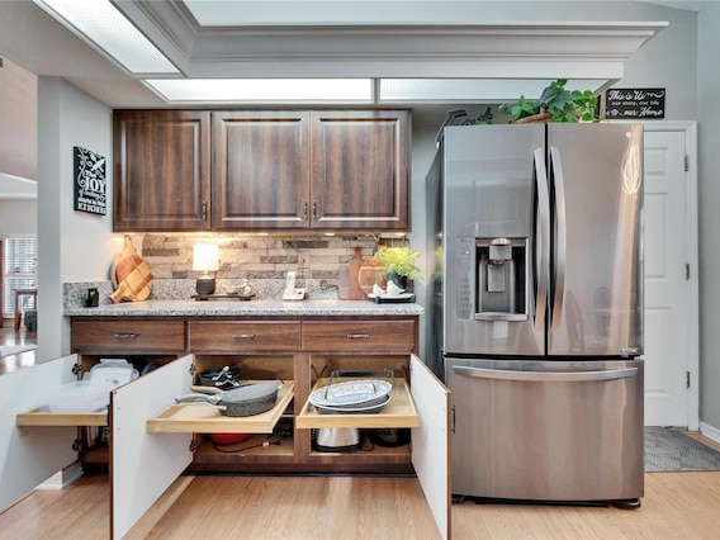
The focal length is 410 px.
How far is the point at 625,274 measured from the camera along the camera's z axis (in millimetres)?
1871

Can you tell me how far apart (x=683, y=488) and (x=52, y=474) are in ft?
10.5

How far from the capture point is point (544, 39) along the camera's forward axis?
1.98m

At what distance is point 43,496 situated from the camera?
6.91ft

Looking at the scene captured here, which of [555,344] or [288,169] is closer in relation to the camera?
[555,344]

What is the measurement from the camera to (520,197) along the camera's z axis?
1.91 m

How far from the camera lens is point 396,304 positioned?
228 cm

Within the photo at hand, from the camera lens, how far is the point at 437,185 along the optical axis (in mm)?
2188

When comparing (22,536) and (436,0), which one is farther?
(436,0)

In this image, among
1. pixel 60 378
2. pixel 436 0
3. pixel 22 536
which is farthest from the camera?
pixel 436 0

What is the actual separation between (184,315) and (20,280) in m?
0.87

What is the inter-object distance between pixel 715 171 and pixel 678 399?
155 centimetres

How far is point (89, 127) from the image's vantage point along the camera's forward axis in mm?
2398

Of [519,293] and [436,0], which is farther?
[436,0]

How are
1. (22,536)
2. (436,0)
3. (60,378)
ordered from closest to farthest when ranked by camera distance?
(22,536), (60,378), (436,0)

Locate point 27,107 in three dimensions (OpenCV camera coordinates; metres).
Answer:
(-1.91, -0.94, 2.44)

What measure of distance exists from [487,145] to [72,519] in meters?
2.58

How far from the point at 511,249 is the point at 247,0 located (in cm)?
221

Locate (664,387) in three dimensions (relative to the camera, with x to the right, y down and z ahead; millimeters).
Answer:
(2107, 810, 2767)

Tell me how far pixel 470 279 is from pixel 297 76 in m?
1.33

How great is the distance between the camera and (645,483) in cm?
213

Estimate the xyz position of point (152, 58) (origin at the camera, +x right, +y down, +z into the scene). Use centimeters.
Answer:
(-96, -98, 194)

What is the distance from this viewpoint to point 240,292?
8.96 ft
